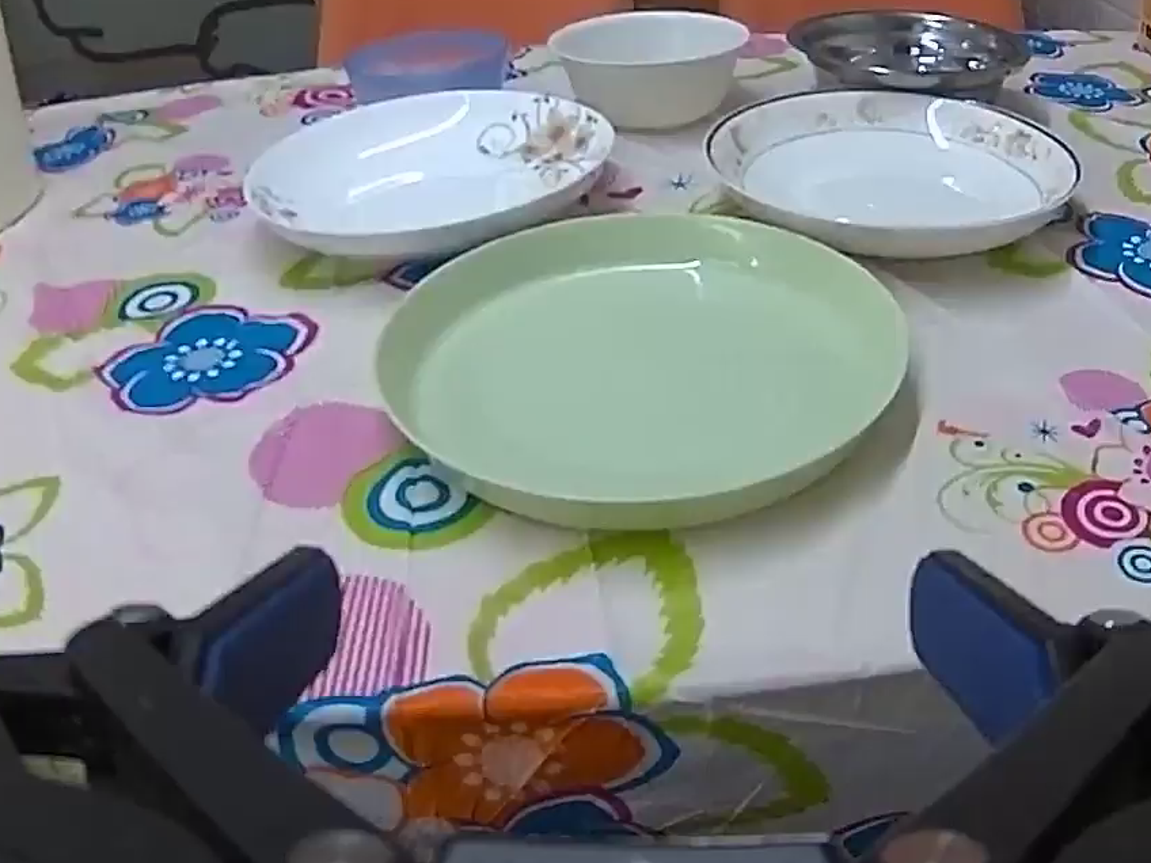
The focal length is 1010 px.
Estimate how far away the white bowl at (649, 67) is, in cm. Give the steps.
True size ≈ 9.4 cm
Opposite edges: (563, 71), (734, 71)
Size in the image = 734 − 563 = 171 px
Distance = focal length × true size / size in the image = 1010 × 9.4 / 171 = 55.5 cm
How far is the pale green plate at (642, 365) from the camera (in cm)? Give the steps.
True size ≈ 17.6 cm
Opposite edges: (376, 372), (907, 372)
Size in the image = 907 − 376 = 531 px
Distance = focal length × true size / size in the image = 1010 × 17.6 / 531 = 33.5 cm
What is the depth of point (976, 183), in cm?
47.3
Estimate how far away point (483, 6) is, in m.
1.091
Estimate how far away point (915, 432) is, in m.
0.317
